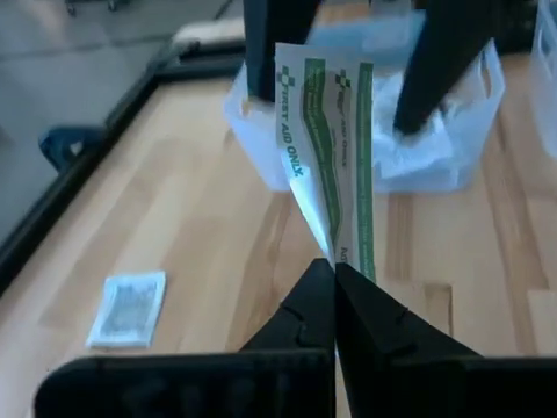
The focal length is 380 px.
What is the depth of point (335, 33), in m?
0.352
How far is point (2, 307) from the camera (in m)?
0.309
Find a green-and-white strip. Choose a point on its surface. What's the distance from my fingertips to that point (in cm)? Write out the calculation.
Where the fingertips would meet: pixel (337, 278), depth ≈ 11.0 cm
Green-and-white strip: pixel (327, 163), depth ≈ 10.2 cm
Forward = object depth - fingertip depth = 10.2 - 11.0 = -0.8 cm
Right of the fingertips ≈ -0.3 cm
Down from the fingertips ≈ -3.2 cm
Distance = √(forward² + right² + down²) = √((-0.8)² + (-0.3)² + (-3.2)²) = 3.3 cm
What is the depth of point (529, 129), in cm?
31.8
